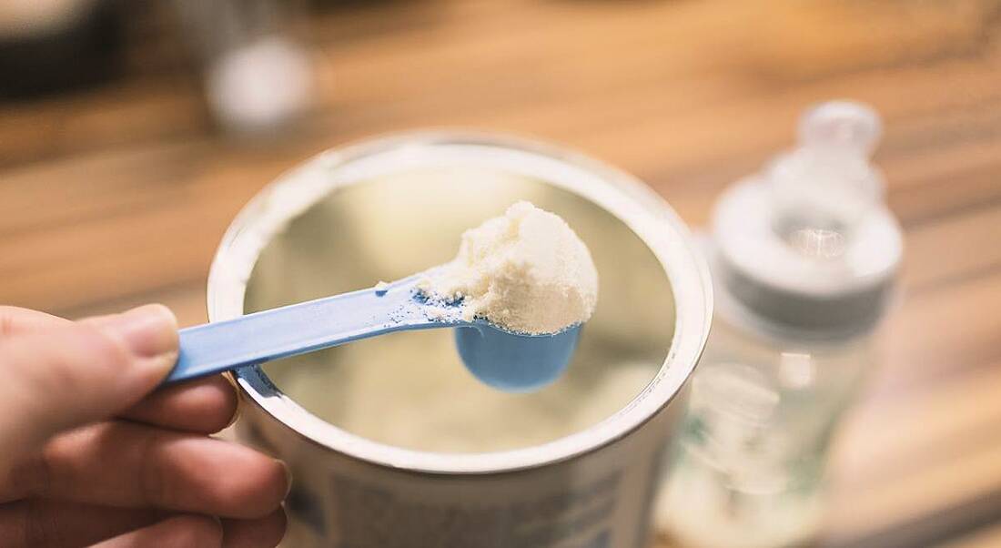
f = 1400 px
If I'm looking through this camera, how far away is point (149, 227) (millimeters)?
528
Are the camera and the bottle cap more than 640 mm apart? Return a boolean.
False
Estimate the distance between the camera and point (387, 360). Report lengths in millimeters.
397
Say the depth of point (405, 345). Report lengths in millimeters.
400
